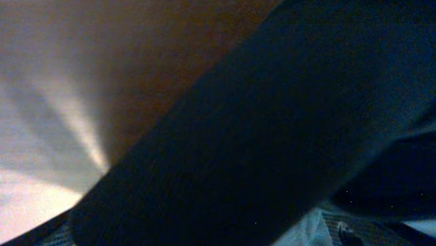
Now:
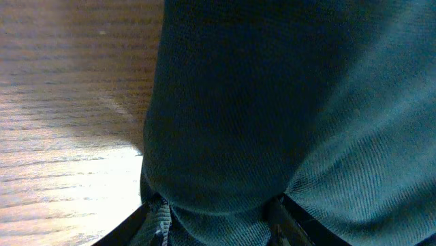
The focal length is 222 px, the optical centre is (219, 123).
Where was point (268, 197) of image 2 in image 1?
moved
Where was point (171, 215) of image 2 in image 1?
moved
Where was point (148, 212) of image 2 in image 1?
on the gripper
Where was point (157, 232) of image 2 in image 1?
on the gripper
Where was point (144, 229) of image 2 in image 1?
on the gripper
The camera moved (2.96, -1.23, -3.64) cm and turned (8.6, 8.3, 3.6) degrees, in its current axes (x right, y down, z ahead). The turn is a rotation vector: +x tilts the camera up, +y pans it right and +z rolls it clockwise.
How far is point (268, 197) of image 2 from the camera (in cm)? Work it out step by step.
Match in image 1: it moved, so can't triangulate
Estimated depth ≈ 9.5 cm
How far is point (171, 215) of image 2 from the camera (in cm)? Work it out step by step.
Match in image 1: it moved, so can't triangulate
Estimated depth ≈ 9.5 cm
